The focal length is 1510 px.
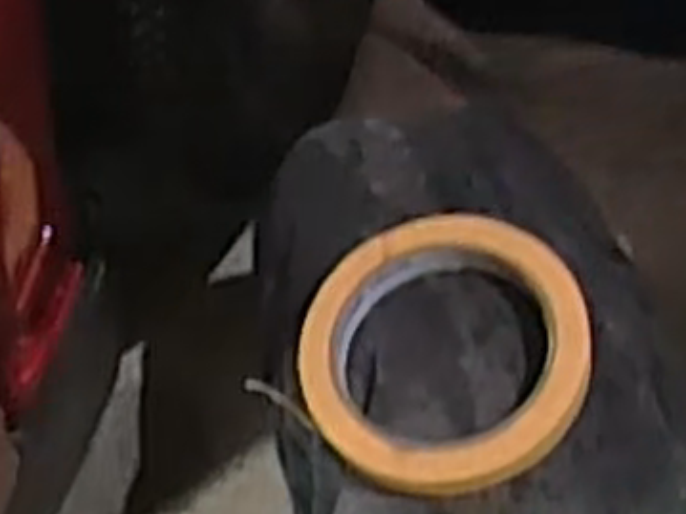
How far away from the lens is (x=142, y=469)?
0.848 m

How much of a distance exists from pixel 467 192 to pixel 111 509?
1.156ft

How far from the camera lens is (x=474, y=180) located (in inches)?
23.47

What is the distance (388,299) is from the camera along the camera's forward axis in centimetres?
57.2

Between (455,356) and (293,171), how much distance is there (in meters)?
0.120

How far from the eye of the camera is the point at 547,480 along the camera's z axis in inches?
20.61

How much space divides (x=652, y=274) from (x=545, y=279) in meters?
0.404

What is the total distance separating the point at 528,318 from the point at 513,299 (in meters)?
0.011

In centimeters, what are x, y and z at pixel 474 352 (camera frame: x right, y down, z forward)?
(4.9, 3.5, 55.3)

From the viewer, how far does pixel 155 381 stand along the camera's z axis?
84.6 cm

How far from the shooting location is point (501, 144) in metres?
0.620

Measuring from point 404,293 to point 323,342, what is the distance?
0.041 meters

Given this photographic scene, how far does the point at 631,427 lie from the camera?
0.540 meters

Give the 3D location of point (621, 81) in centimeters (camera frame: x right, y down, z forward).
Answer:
(17.0, -10.7, 91.3)

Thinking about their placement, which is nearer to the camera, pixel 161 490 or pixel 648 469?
pixel 648 469

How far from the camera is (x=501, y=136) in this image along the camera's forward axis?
62.3 cm

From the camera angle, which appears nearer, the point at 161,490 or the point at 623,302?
the point at 623,302

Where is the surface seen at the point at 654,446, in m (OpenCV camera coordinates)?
(0.113, 0.069, 0.540)

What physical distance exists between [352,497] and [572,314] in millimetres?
105

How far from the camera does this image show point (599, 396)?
543mm
